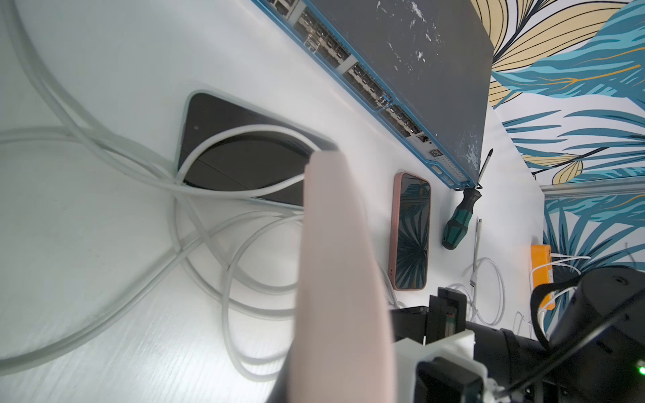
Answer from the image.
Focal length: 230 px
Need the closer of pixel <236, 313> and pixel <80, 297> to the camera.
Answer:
Pixel <80, 297> is nearer the lens.
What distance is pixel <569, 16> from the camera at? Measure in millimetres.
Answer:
About 383 mm.
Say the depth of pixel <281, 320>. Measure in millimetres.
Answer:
Roughly 205 mm.
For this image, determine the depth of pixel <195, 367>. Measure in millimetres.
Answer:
Estimated at 165 mm.
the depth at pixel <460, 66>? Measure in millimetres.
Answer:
About 355 mm.
